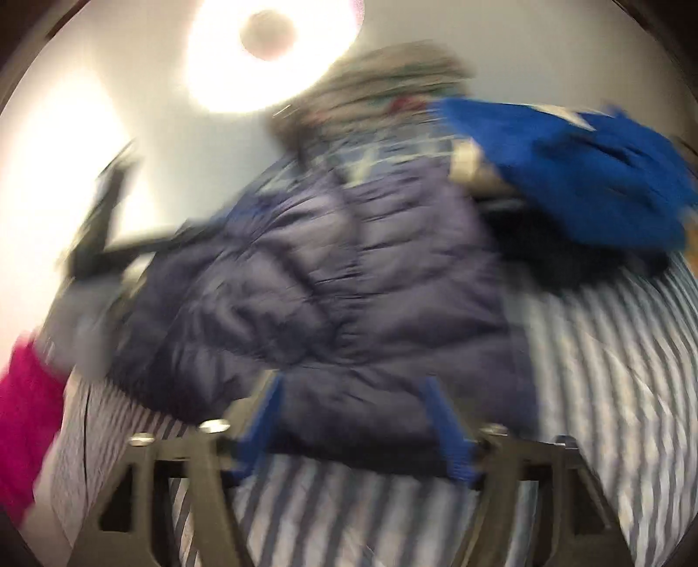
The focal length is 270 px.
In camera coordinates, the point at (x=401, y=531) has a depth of 9.6 cm.
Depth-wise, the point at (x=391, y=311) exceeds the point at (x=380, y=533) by 6.2 cm.
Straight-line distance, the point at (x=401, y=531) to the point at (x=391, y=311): 12.6 cm.
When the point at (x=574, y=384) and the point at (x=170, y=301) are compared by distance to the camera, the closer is the point at (x=574, y=384).
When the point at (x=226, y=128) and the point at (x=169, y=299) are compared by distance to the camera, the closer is the point at (x=169, y=299).
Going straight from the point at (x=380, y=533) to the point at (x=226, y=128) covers 100.3 cm.
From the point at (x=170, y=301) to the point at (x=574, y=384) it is 37.9 cm.
